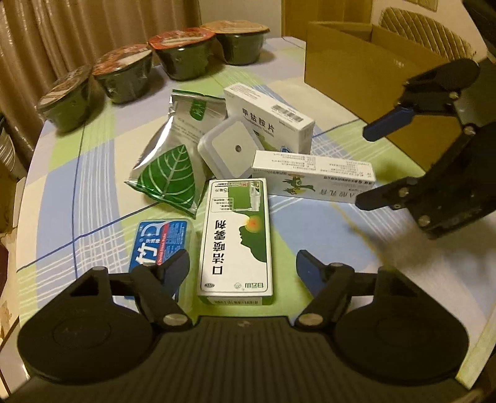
The physical width of the cardboard box at column 298, row 175 comes out to 4.5 cm.
